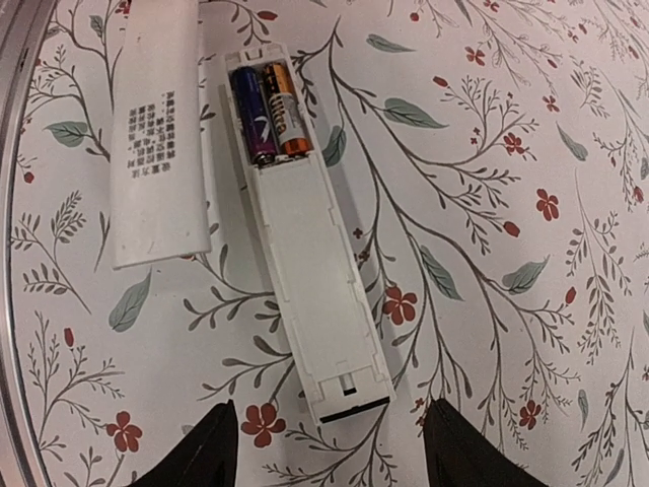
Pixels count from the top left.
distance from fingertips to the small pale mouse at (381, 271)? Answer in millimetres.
Small pale mouse not found
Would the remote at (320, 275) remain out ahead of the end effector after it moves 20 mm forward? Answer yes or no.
Yes
